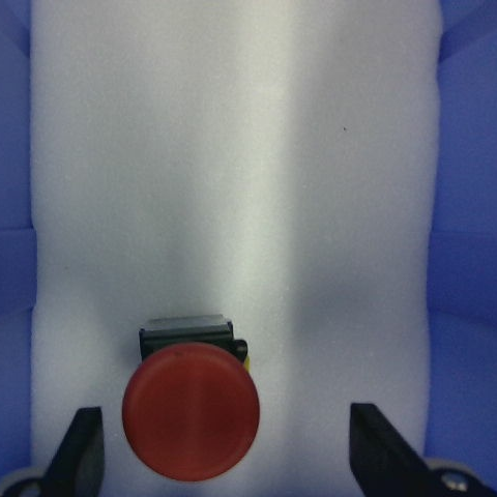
- Is the target, the red button, left or right of where the fingers are?
- left
- Let me know the depth of the red button.
- about 5.5 inches
